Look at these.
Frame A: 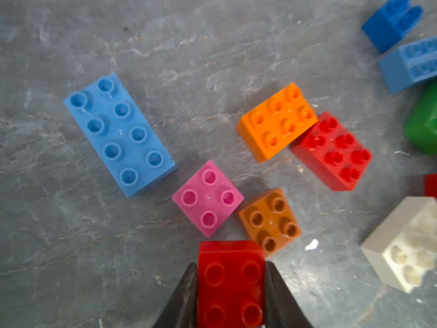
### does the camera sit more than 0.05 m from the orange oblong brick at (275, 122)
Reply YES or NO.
YES

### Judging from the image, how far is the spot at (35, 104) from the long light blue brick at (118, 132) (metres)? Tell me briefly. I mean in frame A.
Close to 0.064 m.

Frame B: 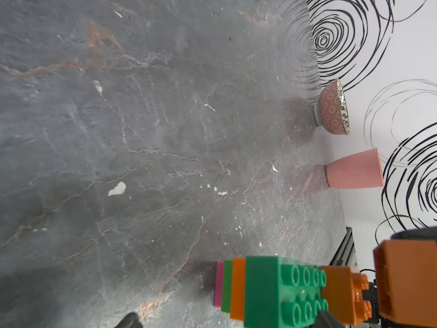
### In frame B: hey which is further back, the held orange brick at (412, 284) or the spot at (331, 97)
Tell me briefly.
The more distant is the spot at (331, 97).

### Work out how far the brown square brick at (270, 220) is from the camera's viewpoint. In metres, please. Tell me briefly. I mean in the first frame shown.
Roughly 0.113 m.

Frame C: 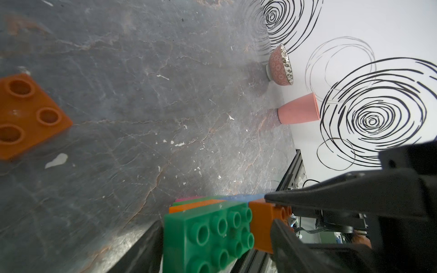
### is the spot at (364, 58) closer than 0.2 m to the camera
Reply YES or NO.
NO

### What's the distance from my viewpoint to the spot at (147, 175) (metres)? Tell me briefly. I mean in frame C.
0.141 m or so.

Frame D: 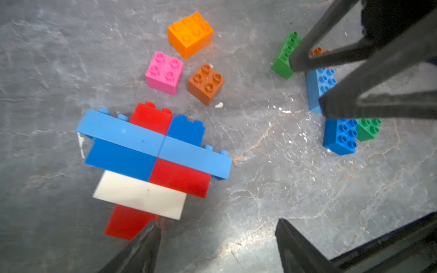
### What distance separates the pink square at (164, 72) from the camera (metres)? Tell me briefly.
Roughly 0.163 m.

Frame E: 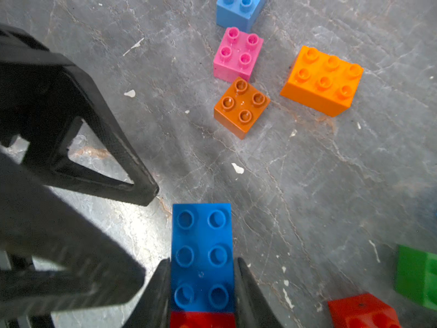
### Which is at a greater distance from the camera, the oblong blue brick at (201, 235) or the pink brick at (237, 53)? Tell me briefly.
The pink brick is the more distant one.

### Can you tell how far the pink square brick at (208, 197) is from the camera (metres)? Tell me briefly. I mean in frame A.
It's 0.111 m away.

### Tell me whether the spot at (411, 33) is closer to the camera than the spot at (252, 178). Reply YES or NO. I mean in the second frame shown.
NO

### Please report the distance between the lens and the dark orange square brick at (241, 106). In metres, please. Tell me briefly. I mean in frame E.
It's roughly 0.143 m from the lens.

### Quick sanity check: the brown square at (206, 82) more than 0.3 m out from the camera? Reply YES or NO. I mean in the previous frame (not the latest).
NO

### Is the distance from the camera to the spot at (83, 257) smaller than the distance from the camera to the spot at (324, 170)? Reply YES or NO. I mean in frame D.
YES

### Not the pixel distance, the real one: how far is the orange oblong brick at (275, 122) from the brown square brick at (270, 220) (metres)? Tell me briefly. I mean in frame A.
My estimate is 0.061 m.

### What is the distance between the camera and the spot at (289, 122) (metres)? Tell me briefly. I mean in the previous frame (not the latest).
It's 0.211 m away.

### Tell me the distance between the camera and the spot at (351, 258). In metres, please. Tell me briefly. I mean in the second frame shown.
It's 0.606 m away.

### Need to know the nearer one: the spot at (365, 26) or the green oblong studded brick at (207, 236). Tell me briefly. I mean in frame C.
I'd say the green oblong studded brick at (207, 236).

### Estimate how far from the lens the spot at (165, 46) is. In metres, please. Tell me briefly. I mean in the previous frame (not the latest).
About 0.194 m.

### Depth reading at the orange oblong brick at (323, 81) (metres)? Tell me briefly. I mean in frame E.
Estimated at 0.146 m.

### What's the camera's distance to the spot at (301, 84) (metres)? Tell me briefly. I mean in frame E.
0.147 m, roughly.

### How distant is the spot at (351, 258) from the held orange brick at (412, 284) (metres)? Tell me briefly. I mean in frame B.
Close to 0.614 m.

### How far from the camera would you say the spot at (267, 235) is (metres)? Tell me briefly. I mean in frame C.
About 0.109 m from the camera.

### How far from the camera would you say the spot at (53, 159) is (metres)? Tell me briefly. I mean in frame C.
Its depth is about 0.097 m.

